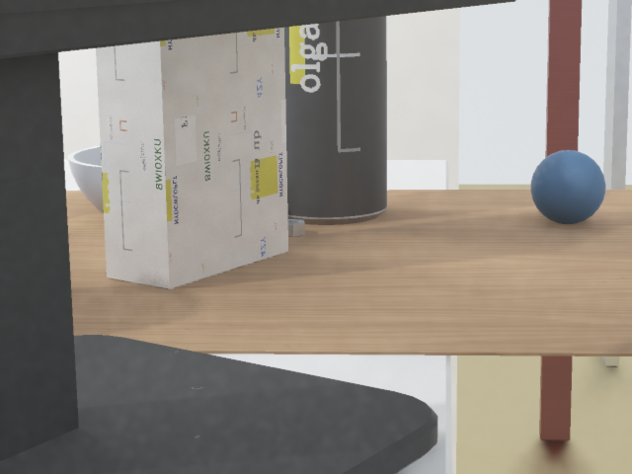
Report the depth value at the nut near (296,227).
Maybe 725 millimeters.
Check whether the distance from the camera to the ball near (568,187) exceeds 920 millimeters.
no
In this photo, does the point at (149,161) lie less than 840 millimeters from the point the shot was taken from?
yes
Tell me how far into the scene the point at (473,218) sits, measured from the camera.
The point at (473,218) sits about 765 millimeters away.
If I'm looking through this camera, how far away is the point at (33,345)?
Looks like 404 millimeters.
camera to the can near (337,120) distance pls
738 millimeters or so.
